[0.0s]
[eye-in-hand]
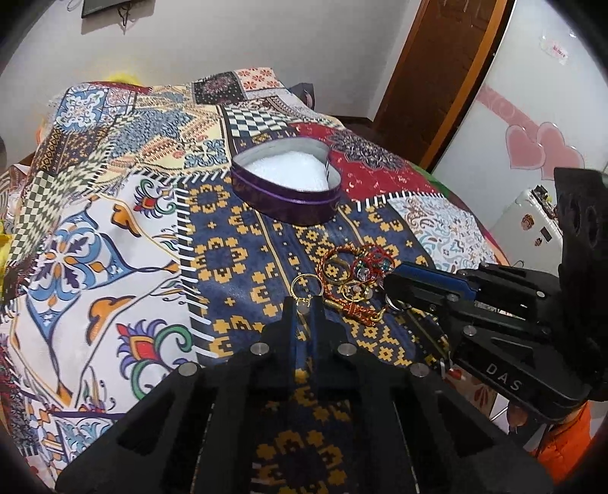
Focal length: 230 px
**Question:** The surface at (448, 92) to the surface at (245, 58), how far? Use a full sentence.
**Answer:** The real-world distance between the surface at (448, 92) and the surface at (245, 58) is approximately 1408 mm.

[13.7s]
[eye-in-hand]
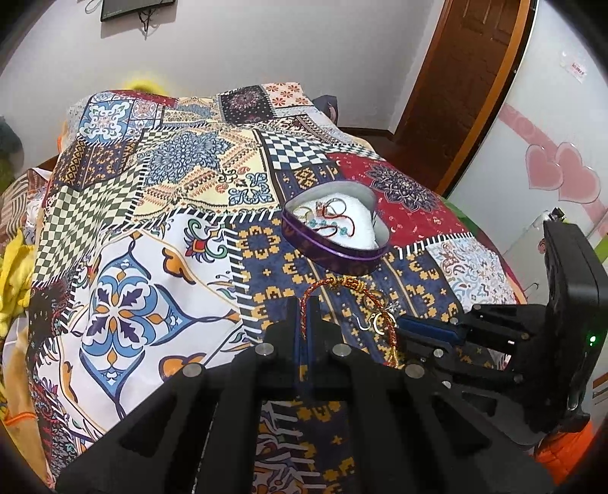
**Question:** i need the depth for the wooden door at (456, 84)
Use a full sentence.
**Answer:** The wooden door at (456, 84) sits 1164 mm from the camera.

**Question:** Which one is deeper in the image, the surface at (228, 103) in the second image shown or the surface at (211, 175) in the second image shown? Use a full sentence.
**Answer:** Between the surface at (211, 175) in the second image shown and the surface at (228, 103) in the second image shown, the one lying at greater depth is the surface at (228, 103) in the second image shown.

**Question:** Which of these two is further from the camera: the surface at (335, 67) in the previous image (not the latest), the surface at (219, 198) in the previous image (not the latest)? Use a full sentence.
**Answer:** Comparing how far the surface at (335, 67) in the previous image (not the latest) and the surface at (219, 198) in the previous image (not the latest) are from the camera, the farther is the surface at (335, 67) in the previous image (not the latest).

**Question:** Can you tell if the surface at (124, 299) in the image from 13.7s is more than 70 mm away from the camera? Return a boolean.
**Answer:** true

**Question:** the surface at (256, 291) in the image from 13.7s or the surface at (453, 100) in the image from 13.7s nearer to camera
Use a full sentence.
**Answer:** Of the surface at (256, 291) in the image from 13.7s and the surface at (453, 100) in the image from 13.7s, the lower depth value goes to the surface at (256, 291) in the image from 13.7s.

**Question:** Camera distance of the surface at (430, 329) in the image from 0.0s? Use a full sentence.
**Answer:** The distance from the camera to the surface at (430, 329) in the image from 0.0s is 139 mm.

